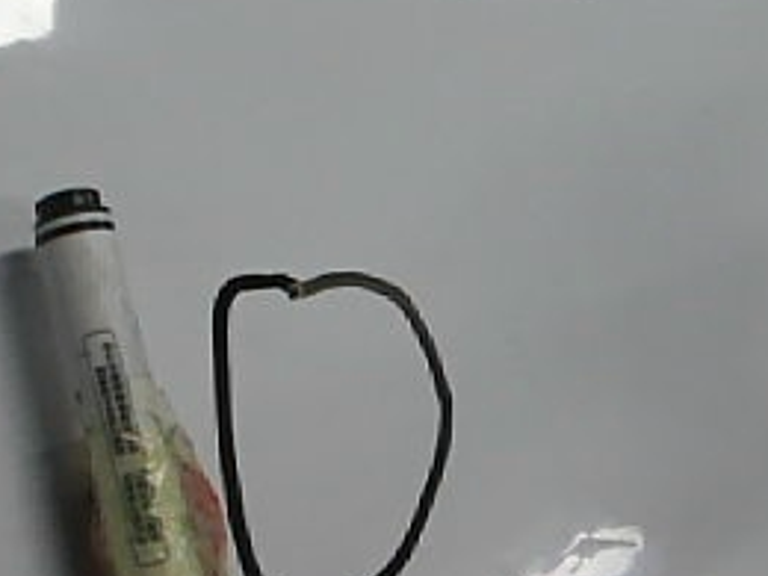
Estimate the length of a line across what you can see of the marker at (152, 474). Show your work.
Actual size ≈ 2.1 cm
Opposite edges: (93, 489), (194, 464)
Apparent size = √((194 − 93)² + (489 − 464)²) = 104 px
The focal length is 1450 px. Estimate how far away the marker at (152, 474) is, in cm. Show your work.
Distance from the camera = focal length × actual size / apparent size = 1450 × 2.1 / 104 = 29.3 cm
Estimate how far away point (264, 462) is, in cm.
31.3
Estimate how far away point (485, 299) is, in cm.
36.0
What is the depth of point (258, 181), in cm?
32.7
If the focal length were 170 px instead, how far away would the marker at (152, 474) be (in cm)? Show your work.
Distance from the camera = focal length × actual size / apparent size = 170 × 2.1 / 104 = 3.4 cm
